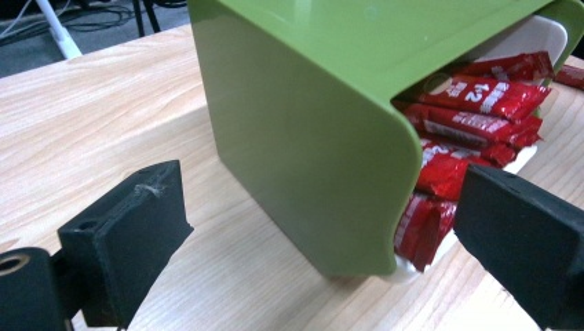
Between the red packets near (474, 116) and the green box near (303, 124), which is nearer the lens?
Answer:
Going with the green box.
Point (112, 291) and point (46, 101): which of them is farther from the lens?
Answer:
Probably point (46, 101).
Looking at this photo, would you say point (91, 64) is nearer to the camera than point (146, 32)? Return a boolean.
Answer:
true
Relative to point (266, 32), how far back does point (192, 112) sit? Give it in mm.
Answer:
About 161 mm further away.
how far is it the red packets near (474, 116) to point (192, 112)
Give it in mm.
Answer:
roughly 219 mm
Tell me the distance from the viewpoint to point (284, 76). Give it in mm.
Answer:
Depth: 112 mm.
